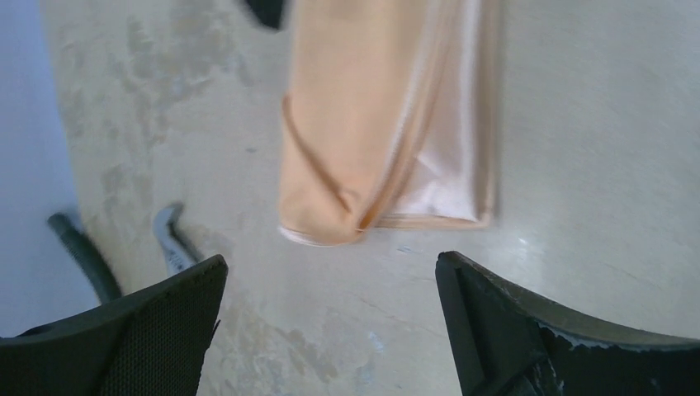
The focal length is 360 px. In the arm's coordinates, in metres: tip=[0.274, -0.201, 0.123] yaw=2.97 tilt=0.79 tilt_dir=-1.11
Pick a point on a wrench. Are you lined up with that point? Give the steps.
Wrench: at (176, 251)
Where the gripper would land if lowered vertically: (427, 206)
Offset right in the picture ≈ -0.259 m
Offset up in the picture ≈ -0.076 m
Picture right, in the arm's axes = (cos(yaw), sin(yaw)) = (cos(2.97), sin(2.97)) = (-0.985, 0.171)
Picture up, in the arm's axes = (-sin(yaw), cos(yaw)) = (-0.171, -0.985)
Move = offset right * picture right + offset up * picture up = -0.259 * (-0.985, 0.171) + (-0.076) * (-0.171, -0.985) = (0.268, 0.031) m
New position = tip + move = (0.274, -0.201) + (0.268, 0.031) = (0.542, -0.170) m
Distance to move = sqrt(0.268^2 + 0.031^2) = 0.270 m
Lined up (within 0.02 m)? 0.270 >= 0.02, so no
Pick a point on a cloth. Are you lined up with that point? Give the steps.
Cloth: at (387, 103)
Where the gripper would land if lowered vertically: (427, 206)
Offset right in the picture ≈ -0.029 m
Offset up in the picture ≈ 0.068 m
Picture right, in the arm's axes = (cos(yaw), sin(yaw)) = (cos(2.97), sin(2.97)) = (-0.985, 0.171)
Picture up, in the arm's axes = (-sin(yaw), cos(yaw)) = (-0.171, -0.985)
Move = offset right * picture right + offset up * picture up = -0.029 * (-0.985, 0.171) + 0.068 * (-0.171, -0.985) = (0.017, -0.072) m
New position = tip + move = (0.274, -0.201) + (0.017, -0.072) = (0.291, -0.273) m
Distance to move = sqrt(0.017^2 + (-0.072)^2) = 0.074 m
Lined up (within 0.02 m)? 0.074 >= 0.02, so no
